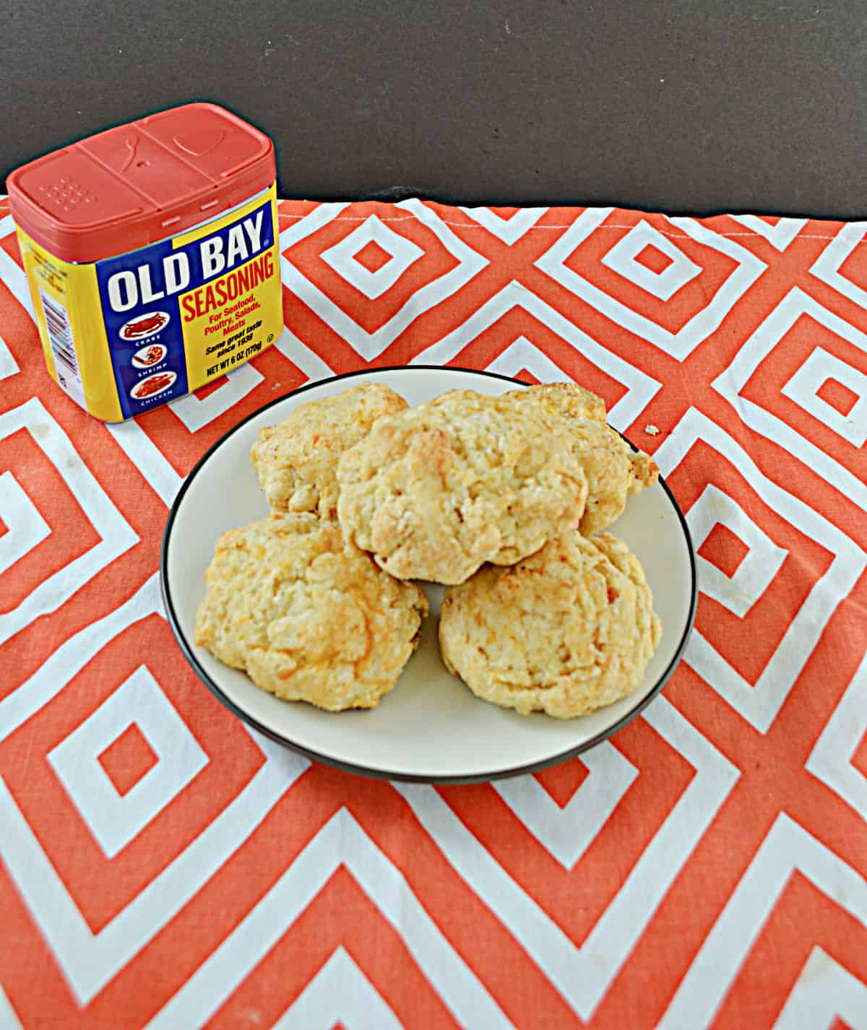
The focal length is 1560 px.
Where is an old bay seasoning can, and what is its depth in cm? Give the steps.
Pixel: (152, 258)
Edges: (100, 418), (202, 103)
Size in the image = √((202 - 100)² + (418 - 103)²) = 331 px
True size ≈ 10.5 cm
Distance = focal length × true size / size in the image = 1560 × 10.5 / 331 = 49.5 cm
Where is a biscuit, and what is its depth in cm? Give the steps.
Pixel: (457, 487)
Edges: (338, 505), (581, 469)
Size in the image = √((581 - 338)² + (505 - 469)²) = 246 px
True size ≈ 6.4 cm
Distance = focal length × true size / size in the image = 1560 × 6.4 / 246 = 40.6 cm
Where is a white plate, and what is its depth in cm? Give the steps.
Pixel: (424, 687)
Edges: (165, 555), (655, 691)
Size in the image = √((655 - 165)² + (691 - 555)²) = 509 px
True size ≈ 13.8 cm
Distance = focal length × true size / size in the image = 1560 × 13.8 / 509 = 42.3 cm
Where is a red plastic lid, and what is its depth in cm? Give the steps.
Pixel: (140, 183)
Edges: (14, 219), (272, 143)
Size in the image = √((272 - 14)² + (219 - 143)²) = 269 px
True size ≈ 8.3 cm
Distance = focal length × true size / size in the image = 1560 × 8.3 / 269 = 48.1 cm
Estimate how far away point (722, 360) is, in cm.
56.8
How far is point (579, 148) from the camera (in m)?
0.649
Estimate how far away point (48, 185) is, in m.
0.475
